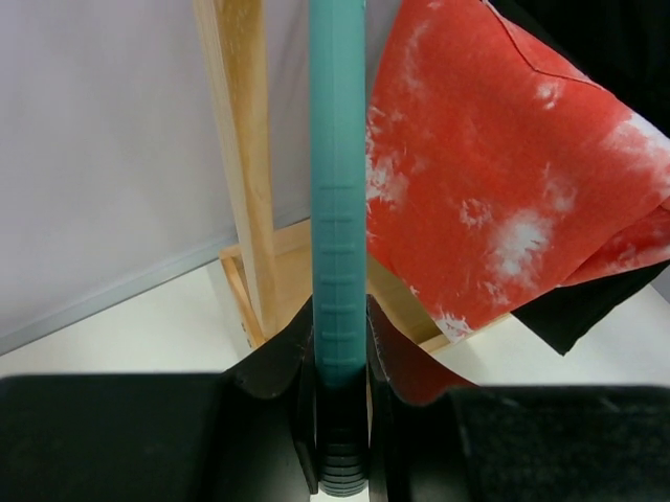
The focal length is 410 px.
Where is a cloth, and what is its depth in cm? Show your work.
Location: (489, 213)
Endpoints: (518, 27), (518, 305)
Size in pixels = 305 - 27 = 278 px
Physical size ≈ 19.9 cm
Distance = focal length · physical size / size in pixels = 410 · 19.9 / 278 = 29.3 cm
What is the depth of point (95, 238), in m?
0.47
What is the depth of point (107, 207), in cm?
44.3
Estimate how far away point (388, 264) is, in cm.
45.3
